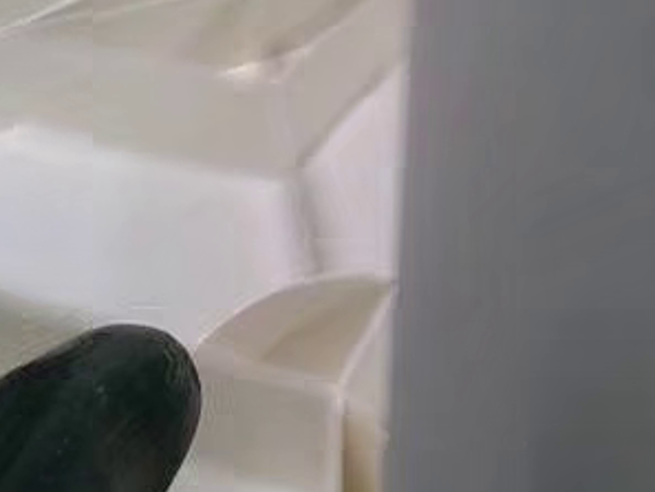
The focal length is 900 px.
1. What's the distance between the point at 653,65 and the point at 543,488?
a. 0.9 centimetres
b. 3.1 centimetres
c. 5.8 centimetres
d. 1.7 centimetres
b.
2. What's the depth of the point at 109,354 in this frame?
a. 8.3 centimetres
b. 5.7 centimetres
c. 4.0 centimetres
a.
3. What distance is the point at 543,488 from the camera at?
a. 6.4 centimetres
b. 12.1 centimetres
a.
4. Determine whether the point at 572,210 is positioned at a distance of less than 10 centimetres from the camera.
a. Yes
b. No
a.
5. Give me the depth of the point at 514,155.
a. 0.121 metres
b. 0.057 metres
b.
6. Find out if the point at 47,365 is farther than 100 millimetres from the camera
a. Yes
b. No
b.
